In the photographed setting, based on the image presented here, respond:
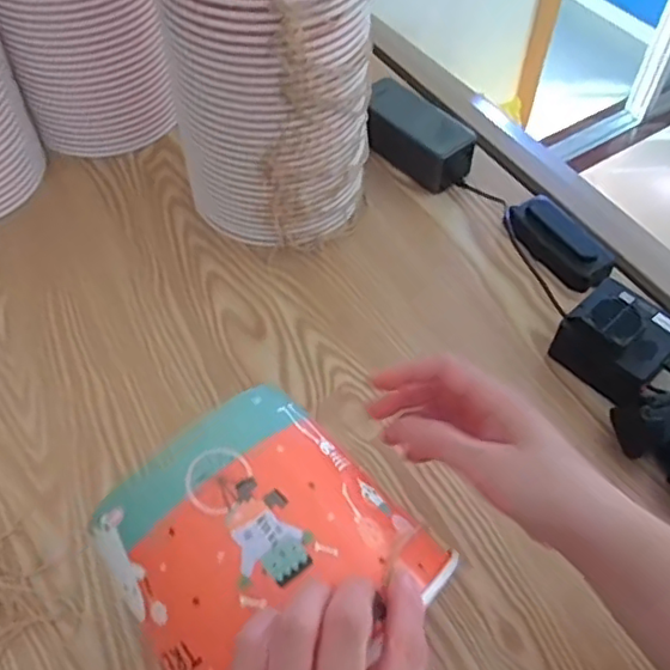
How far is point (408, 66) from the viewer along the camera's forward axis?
840 millimetres

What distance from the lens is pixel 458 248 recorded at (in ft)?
2.135

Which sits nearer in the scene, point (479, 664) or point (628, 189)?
point (479, 664)

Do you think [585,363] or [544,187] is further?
[544,187]

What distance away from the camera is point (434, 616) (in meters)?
0.449

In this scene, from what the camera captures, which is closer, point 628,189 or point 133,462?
point 133,462

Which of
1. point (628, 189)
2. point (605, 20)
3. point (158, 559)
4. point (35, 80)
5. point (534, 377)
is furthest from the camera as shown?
point (605, 20)

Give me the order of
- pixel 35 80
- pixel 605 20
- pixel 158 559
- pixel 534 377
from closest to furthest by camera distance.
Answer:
1. pixel 158 559
2. pixel 534 377
3. pixel 35 80
4. pixel 605 20

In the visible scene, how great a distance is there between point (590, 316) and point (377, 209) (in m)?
0.238

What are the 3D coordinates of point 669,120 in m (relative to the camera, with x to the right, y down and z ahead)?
(1.011, -0.649, 2.070)

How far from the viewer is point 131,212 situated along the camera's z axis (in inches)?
26.16

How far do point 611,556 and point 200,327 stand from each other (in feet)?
1.214

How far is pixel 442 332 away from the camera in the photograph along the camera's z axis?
1.918ft

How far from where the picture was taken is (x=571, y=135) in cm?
215.4

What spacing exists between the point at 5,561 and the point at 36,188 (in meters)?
0.366

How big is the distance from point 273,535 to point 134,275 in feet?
1.200

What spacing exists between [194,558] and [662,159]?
1982mm

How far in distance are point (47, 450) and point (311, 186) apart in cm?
29.5

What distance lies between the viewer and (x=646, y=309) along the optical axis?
540mm

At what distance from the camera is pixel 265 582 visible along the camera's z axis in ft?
0.999

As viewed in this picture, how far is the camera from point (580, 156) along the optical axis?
7.086 ft

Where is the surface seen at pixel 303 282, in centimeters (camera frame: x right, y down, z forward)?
(-2.8, -4.6, 61.5)

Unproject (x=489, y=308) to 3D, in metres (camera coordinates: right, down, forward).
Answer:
(0.136, -0.024, 0.603)
